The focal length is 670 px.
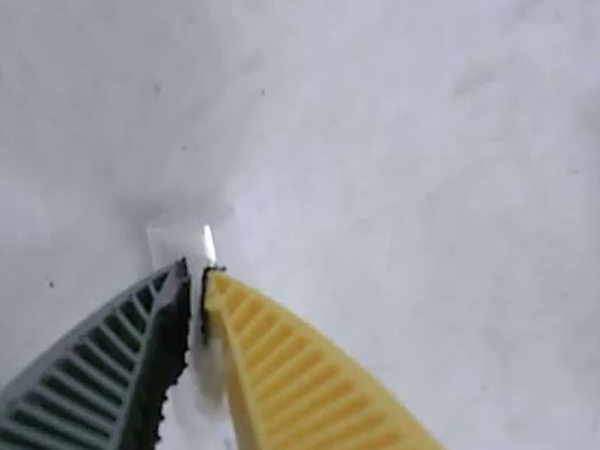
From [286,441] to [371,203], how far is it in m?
0.056

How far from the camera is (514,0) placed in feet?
0.413

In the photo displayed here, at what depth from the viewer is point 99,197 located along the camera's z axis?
0.421 ft

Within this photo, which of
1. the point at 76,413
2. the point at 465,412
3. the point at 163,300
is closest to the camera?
the point at 76,413

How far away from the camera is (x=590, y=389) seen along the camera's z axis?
0.506 feet

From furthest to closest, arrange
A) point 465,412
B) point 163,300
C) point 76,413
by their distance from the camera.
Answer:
point 465,412
point 163,300
point 76,413

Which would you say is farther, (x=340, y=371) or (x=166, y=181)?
(x=166, y=181)

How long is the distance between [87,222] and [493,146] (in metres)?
0.081

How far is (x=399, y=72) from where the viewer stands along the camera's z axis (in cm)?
12.8

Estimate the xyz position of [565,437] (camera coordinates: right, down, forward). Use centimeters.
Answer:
(5.8, 4.6, 15.7)

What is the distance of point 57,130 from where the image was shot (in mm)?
123

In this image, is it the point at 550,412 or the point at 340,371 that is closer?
the point at 340,371

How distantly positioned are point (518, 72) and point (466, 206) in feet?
0.090

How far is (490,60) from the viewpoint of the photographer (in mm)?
129

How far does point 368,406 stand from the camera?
0.097 m

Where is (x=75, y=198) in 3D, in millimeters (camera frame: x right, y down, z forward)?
(-44, -5, 128)

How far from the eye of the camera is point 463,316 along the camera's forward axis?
0.145 metres

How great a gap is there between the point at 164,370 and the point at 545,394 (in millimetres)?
87

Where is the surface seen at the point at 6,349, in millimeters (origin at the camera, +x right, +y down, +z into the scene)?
(-60, 26, 136)

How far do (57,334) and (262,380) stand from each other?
5.5 centimetres

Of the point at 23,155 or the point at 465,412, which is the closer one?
the point at 23,155

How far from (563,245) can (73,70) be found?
0.103 m

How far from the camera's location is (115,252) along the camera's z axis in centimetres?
13.2
